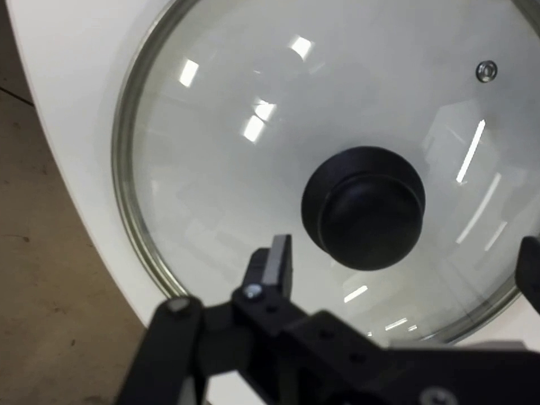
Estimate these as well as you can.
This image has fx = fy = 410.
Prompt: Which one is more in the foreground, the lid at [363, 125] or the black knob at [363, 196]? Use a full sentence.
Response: In this photo, of the lid at [363, 125] and the black knob at [363, 196], the one closer to the camera is the black knob.

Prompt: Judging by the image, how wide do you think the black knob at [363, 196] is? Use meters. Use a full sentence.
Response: To grasp the black knob at [363, 196], the gripper must open about 0.058 meters.

